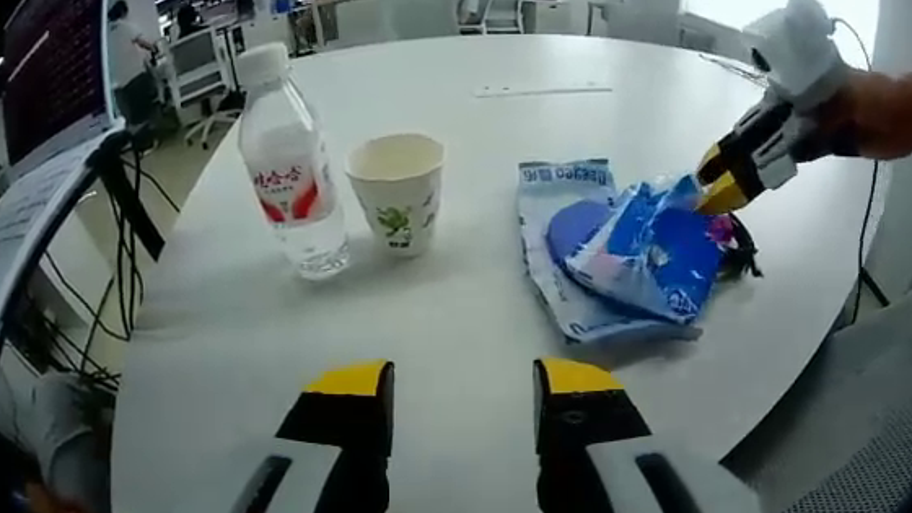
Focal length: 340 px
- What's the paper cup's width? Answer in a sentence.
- To grasp the paper cup, the gripper must open about 0.061m.
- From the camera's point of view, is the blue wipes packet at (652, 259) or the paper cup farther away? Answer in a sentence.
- Between the paper cup and the blue wipes packet at (652, 259), the one lying at greater depth is the paper cup.
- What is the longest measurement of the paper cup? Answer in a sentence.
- The object referred to as the paper cup is roughly 0.091m long.
